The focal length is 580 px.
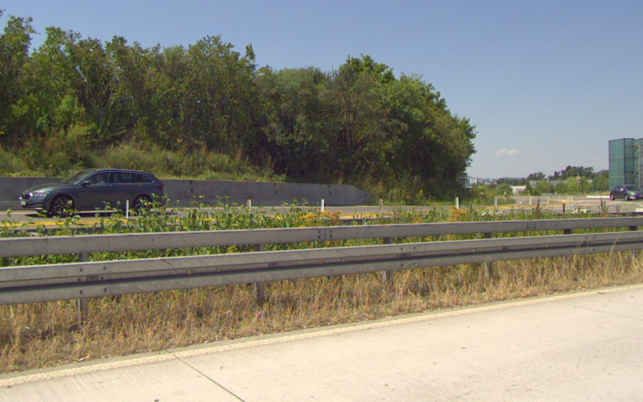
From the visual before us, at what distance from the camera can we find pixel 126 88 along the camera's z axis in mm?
25405

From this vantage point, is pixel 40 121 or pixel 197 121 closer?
pixel 40 121

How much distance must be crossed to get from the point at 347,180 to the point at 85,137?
15788mm

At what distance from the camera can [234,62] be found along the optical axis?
27818mm

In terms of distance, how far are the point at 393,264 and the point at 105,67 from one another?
2028cm

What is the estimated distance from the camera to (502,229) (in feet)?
33.1

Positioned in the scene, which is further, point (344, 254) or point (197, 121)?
point (197, 121)

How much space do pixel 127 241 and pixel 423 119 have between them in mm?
41546

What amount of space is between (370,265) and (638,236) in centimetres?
627

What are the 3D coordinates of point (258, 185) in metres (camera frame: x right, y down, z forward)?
(-2.95, -0.70, 26.74)

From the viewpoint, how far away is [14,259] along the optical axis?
5697 mm

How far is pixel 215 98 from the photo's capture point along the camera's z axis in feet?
93.0

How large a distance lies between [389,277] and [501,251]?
1913 millimetres

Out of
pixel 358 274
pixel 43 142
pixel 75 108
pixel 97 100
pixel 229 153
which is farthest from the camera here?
pixel 229 153

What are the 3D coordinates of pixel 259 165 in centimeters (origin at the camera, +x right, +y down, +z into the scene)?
(-310, -167, 2826)

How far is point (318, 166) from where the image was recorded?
3247cm

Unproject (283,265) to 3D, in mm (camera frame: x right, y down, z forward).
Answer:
(-429, 677, 6356)

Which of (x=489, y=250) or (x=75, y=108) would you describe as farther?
(x=75, y=108)

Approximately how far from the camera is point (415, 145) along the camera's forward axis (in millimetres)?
46005

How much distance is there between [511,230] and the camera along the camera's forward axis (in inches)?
382

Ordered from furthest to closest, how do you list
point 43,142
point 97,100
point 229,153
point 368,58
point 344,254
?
point 368,58, point 229,153, point 97,100, point 43,142, point 344,254

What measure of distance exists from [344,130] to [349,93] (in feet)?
8.17

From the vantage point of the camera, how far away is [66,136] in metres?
20.8
